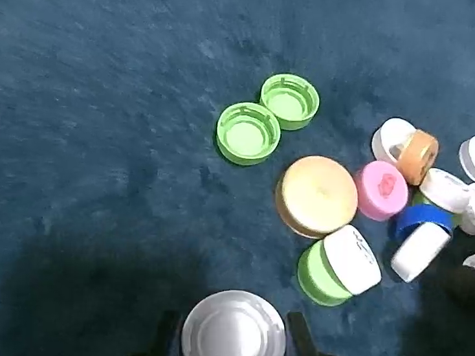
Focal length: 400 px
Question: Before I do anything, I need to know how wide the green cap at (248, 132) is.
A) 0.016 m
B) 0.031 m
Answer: B)

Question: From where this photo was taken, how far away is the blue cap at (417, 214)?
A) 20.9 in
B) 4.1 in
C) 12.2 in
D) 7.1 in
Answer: D)

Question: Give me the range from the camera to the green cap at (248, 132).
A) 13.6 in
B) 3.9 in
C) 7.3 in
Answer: C)

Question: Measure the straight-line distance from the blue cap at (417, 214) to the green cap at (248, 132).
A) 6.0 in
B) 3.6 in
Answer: B)

